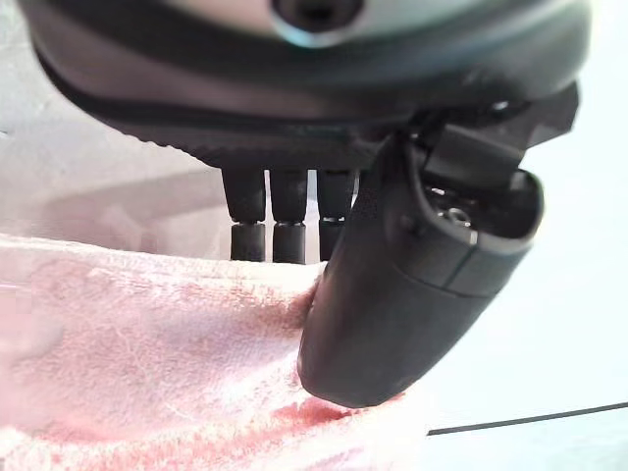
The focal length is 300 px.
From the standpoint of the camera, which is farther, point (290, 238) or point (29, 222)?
point (29, 222)

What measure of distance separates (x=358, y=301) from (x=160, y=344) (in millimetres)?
101

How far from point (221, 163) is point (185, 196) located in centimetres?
12.0

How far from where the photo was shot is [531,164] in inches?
9.67

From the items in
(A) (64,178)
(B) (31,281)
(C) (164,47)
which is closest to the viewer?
(C) (164,47)

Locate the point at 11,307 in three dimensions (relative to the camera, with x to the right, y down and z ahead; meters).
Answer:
(-0.136, 0.028, 0.130)

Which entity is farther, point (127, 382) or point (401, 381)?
point (127, 382)

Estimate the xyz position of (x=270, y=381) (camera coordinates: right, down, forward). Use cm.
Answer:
(-1.8, 5.5, 12.0)

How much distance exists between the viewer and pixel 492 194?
0.055m

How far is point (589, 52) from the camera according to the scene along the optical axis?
45mm

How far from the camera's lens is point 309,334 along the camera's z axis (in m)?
0.084

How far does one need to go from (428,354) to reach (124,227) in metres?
0.205

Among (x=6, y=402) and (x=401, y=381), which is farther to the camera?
(x=6, y=402)

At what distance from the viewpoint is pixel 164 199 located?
0.653 ft

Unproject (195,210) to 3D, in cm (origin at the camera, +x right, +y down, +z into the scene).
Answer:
(-8.2, -2.5, 20.4)

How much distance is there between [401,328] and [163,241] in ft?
0.624

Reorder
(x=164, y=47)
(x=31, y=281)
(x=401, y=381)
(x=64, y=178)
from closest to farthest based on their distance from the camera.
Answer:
(x=164, y=47) < (x=401, y=381) < (x=31, y=281) < (x=64, y=178)

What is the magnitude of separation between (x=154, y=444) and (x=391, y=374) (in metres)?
0.130

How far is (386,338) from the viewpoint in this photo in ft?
0.206

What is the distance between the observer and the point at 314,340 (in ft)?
0.265

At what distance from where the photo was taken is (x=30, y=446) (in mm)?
139

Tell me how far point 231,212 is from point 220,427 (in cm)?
9.8

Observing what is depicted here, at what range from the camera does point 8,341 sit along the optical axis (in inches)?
5.28
